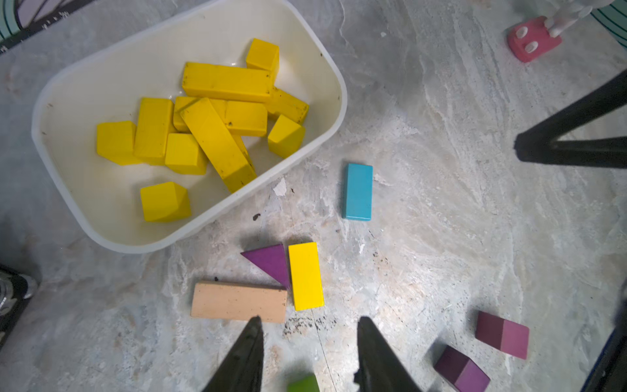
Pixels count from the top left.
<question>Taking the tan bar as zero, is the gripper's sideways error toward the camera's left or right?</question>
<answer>right</answer>
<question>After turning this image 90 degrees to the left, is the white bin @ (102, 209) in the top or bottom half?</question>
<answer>bottom</answer>
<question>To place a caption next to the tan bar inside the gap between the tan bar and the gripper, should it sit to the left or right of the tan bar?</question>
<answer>right</answer>
